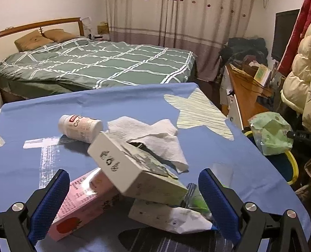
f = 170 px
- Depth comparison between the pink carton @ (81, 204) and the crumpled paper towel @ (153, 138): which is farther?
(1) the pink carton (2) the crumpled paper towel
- (2) the crumpled paper towel
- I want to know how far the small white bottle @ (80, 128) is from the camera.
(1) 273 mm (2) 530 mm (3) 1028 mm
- (1) 273 mm
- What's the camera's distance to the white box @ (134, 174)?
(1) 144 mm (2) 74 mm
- (1) 144 mm
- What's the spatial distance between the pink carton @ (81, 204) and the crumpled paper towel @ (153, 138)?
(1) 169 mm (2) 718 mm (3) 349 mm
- (1) 169 mm
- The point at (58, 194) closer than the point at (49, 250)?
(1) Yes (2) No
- (1) Yes
